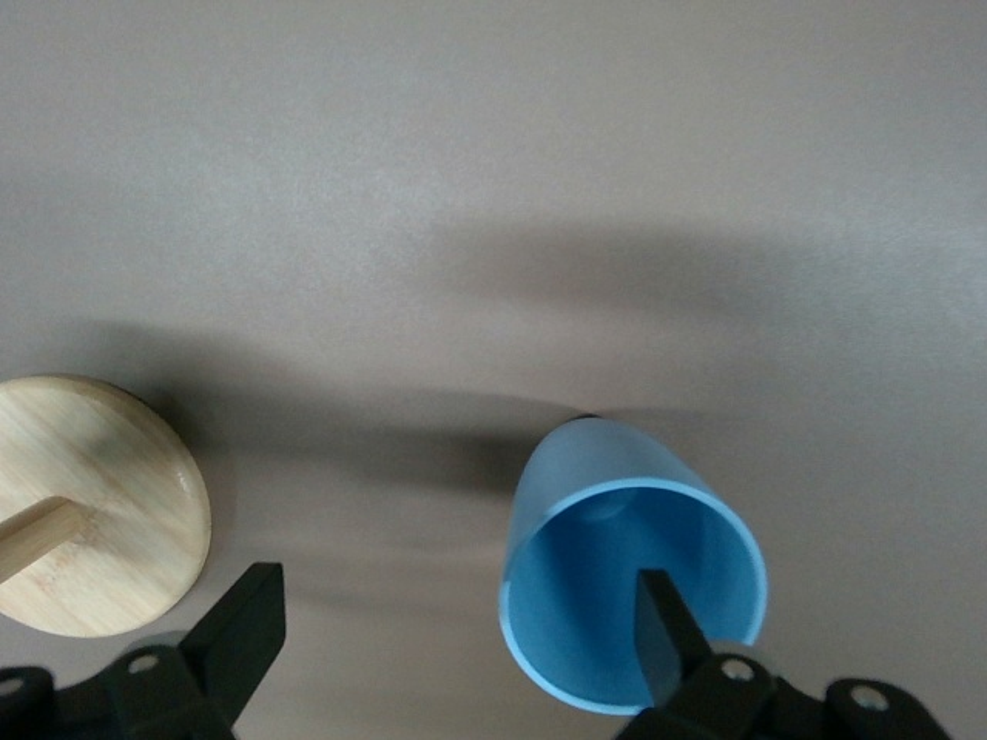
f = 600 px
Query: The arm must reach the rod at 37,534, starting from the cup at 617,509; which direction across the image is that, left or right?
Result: Left.
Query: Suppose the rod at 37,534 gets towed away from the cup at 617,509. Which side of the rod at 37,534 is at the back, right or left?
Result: Right.
